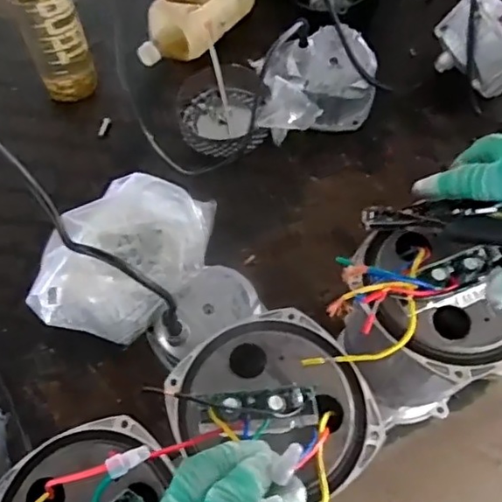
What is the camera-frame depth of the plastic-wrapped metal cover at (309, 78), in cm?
75.3
